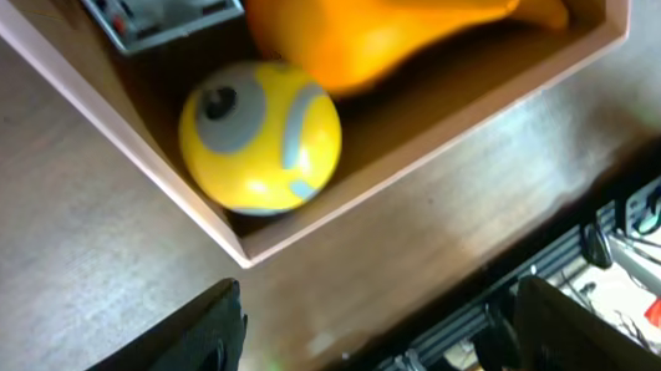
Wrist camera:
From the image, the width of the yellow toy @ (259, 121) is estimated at 5 centimetres.
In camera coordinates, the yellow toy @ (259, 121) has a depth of 13 centimetres.
